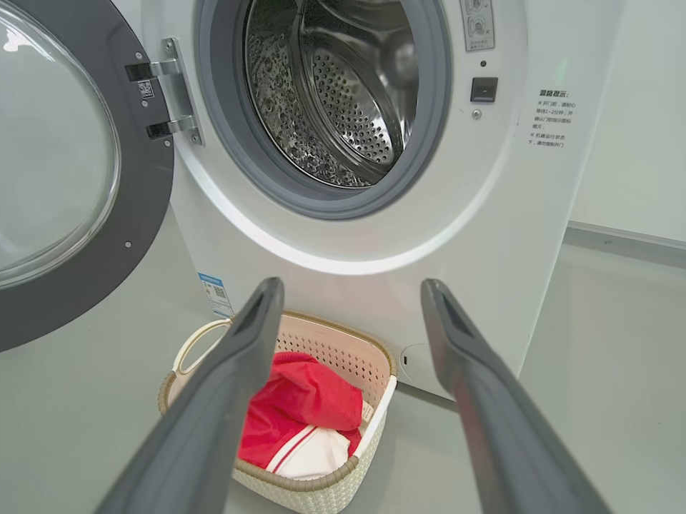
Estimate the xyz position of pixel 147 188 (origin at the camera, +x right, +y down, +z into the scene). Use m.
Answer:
(-0.243, -0.086, 0.430)

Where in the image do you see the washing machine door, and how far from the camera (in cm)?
(148, 186), 43.1 cm

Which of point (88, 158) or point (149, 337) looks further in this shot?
point (149, 337)

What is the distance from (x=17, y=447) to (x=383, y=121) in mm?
816

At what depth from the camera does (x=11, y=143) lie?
0.997 feet

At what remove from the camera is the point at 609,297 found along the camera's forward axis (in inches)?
27.74

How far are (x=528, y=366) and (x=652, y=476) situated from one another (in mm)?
199

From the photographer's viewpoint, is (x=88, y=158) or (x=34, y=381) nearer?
(x=88, y=158)

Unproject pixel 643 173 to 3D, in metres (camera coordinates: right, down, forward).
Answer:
(0.610, -0.169, 0.702)

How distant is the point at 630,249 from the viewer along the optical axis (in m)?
0.82

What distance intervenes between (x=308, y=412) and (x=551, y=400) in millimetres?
369

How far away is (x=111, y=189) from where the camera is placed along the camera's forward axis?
39.2 cm

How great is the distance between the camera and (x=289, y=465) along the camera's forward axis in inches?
15.76

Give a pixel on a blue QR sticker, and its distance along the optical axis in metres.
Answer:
[215,292], 0.638 metres

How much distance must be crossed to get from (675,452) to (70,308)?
78.8cm

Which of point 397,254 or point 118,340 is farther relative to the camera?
point 118,340

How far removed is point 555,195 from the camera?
11.76 inches

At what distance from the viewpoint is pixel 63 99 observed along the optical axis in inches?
12.70

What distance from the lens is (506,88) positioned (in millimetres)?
285
